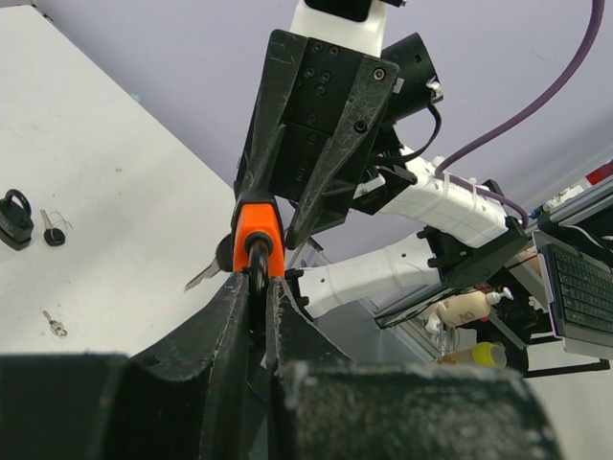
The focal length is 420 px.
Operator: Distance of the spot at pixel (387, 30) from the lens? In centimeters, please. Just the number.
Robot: 73.0
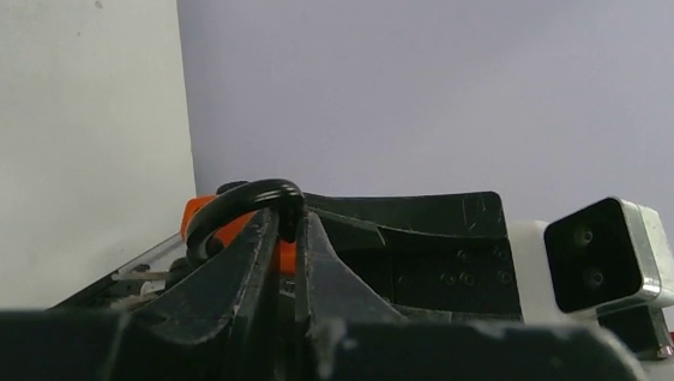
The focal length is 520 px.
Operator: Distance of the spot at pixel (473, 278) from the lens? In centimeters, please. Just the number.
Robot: 22.1
